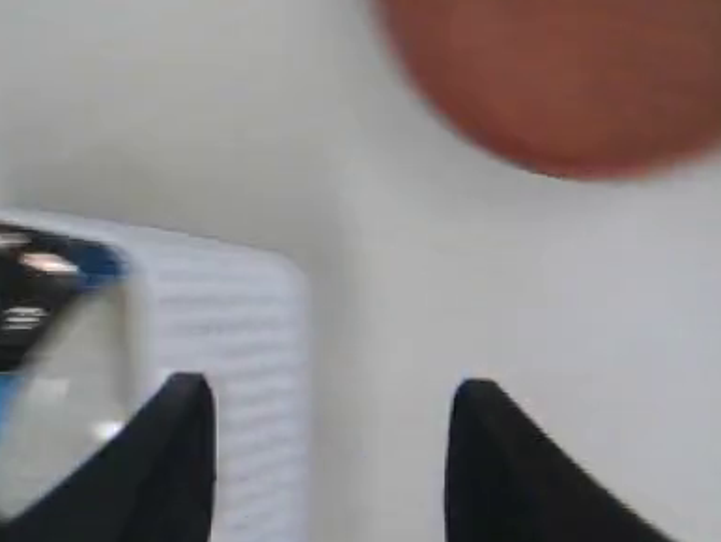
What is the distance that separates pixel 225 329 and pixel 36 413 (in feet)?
0.34

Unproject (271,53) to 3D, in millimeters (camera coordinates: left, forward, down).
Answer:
(34, 346, -83)

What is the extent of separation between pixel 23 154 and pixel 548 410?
28.2 cm

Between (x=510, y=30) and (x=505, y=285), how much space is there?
8.1 centimetres

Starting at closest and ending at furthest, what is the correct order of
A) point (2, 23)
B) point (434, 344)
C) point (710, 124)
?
point (710, 124) → point (434, 344) → point (2, 23)

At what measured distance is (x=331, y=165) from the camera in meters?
0.34

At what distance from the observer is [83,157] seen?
1.358ft

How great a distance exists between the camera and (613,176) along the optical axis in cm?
27.0

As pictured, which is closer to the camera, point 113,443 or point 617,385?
point 113,443

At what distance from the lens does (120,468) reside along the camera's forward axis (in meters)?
0.09

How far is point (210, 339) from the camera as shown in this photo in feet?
0.98

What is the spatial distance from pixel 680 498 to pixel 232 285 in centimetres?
15.2

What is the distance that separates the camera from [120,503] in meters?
0.09

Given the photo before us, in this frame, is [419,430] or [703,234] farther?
[419,430]

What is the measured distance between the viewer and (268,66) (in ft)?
1.14

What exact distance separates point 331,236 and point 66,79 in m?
0.16

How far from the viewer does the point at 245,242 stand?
36.3 cm

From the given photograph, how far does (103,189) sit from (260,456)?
0.15 meters

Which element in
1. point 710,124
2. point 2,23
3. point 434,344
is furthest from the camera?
point 2,23

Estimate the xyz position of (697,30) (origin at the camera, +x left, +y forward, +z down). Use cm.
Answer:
(-9.2, 25.6, -6.6)

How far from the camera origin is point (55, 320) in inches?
14.33

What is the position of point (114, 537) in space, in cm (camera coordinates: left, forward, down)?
(2.1, 7.9, 2.2)

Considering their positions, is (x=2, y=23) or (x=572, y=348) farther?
(x=2, y=23)
